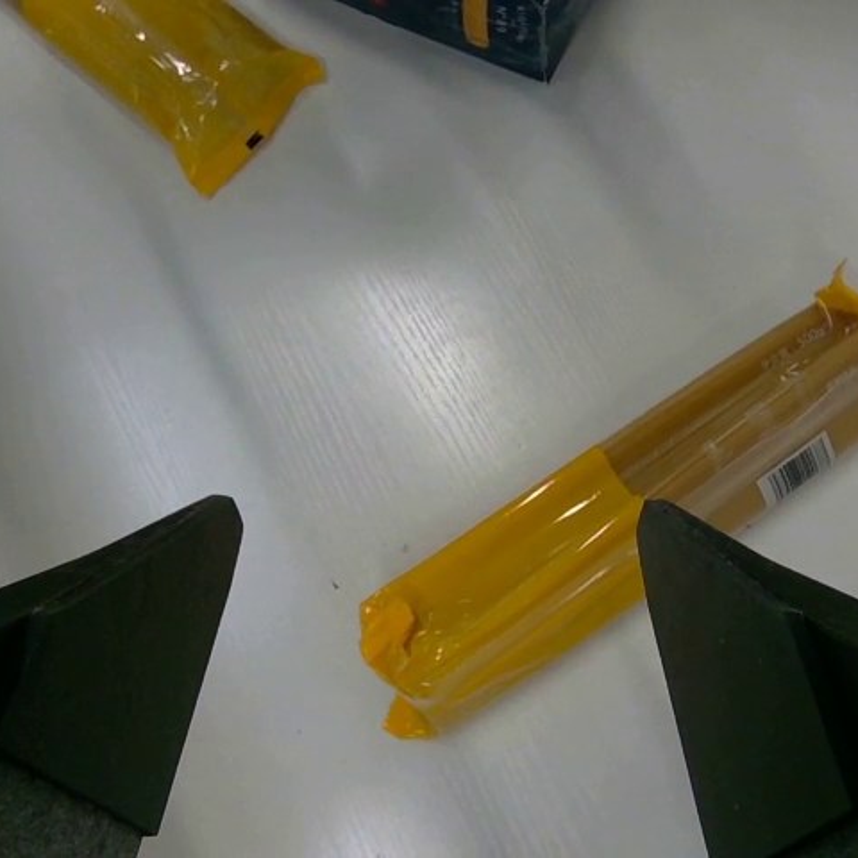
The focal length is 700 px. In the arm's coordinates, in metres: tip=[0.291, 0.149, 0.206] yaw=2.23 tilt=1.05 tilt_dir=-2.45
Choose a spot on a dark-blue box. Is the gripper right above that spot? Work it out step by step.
Dark-blue box: at (524, 36)
Spot straight below the gripper: (472, 532)
Offset right in the picture ≈ 0.025 m
Offset up in the picture ≈ 0.243 m
Picture right, in the arm's axes = (cos(yaw), sin(yaw)) = (cos(2.23), sin(2.23)) = (-0.612, 0.790)
Picture up, in the arm's axes = (-sin(yaw), cos(yaw)) = (-0.790, -0.612)
Move = offset right · picture right + offset up · picture up = 0.025 · (-0.612, 0.790) + 0.243 · (-0.790, -0.612) = (-0.207, -0.129) m
Goal = tip + move = (0.291, 0.149) + (-0.207, -0.129) = (0.084, 0.020) m
Distance to move = √((-0.207)² + (-0.129)²) = 0.244 m
Lined up (within 0.02 m)? 0.244 ≥ 0.02, so no
